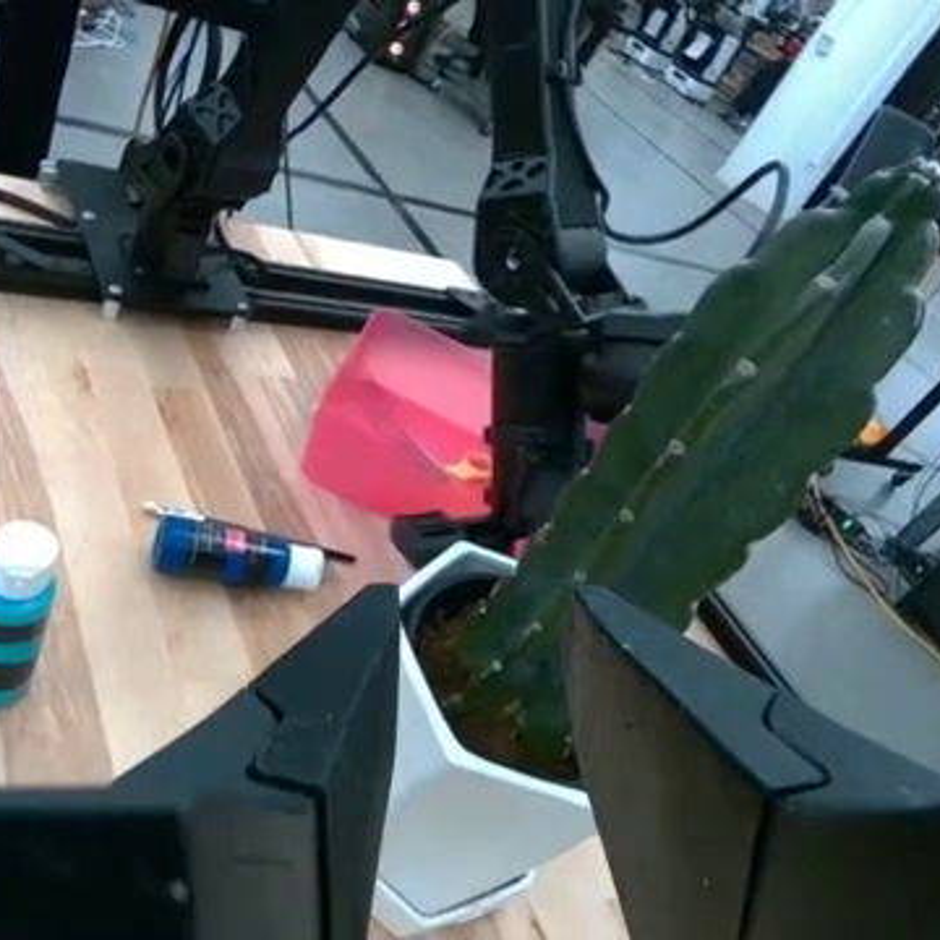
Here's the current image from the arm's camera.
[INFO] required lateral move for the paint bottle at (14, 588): left
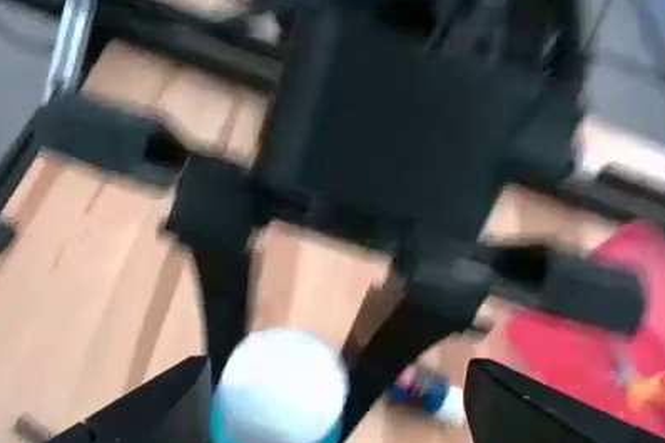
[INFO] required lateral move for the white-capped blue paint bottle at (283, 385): left
